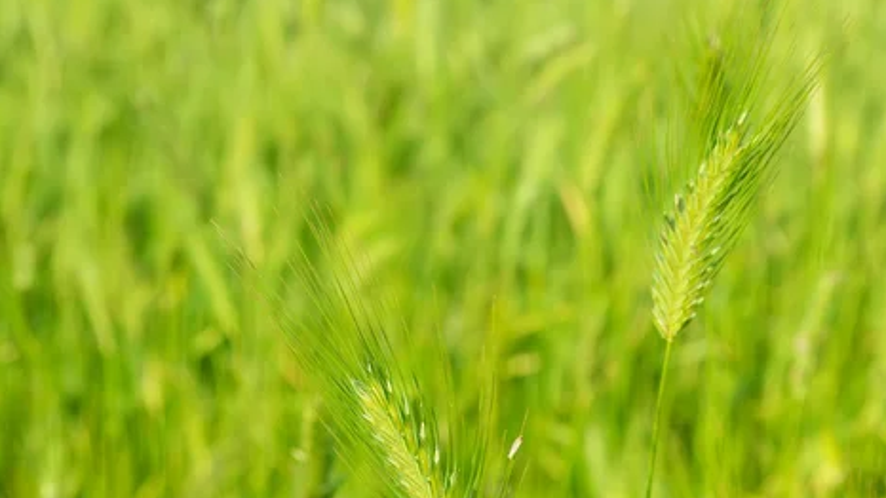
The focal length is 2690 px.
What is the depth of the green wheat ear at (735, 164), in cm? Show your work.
Edges: (811, 57), (668, 343)
Physical size: about 8.2 cm
Size in pixels = sqrt((811 - 668)^2 + (343 - 57)^2) = 320 px
Depth = focal length * physical size / size in pixels = 2690 * 8.2 / 320 = 68.9 cm
